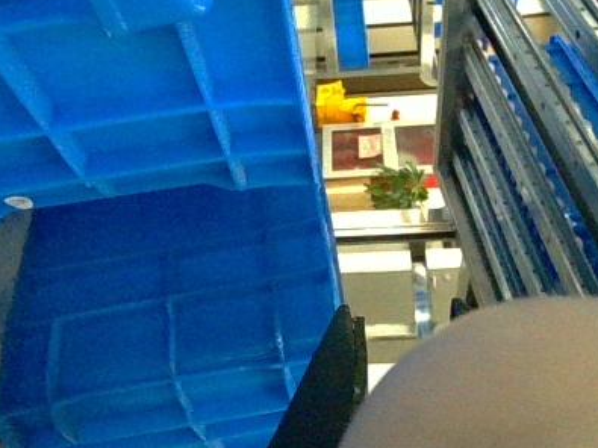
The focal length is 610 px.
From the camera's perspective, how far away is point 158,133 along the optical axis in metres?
0.195

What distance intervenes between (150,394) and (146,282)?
5.2 cm

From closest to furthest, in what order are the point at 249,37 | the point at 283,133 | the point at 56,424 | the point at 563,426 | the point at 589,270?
1. the point at 563,426
2. the point at 249,37
3. the point at 283,133
4. the point at 56,424
5. the point at 589,270

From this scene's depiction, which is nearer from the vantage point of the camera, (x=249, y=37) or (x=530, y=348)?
(x=530, y=348)

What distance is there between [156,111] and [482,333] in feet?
0.418

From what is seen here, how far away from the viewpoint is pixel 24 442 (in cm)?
30.0

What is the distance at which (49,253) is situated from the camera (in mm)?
316

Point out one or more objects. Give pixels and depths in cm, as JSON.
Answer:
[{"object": "rounded cream tray", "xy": [569, 427], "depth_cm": 6.6}]

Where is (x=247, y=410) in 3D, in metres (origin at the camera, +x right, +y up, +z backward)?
(-0.024, -0.088, -0.297)

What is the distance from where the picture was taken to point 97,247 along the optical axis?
315 millimetres

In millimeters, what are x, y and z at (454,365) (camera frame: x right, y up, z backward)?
(20, -18, -78)

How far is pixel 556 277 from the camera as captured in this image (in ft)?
3.130

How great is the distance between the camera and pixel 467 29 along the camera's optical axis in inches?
43.40

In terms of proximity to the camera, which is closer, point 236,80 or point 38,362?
point 236,80

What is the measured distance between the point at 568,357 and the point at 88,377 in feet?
0.837

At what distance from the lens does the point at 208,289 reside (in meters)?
0.296

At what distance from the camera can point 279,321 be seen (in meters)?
0.285
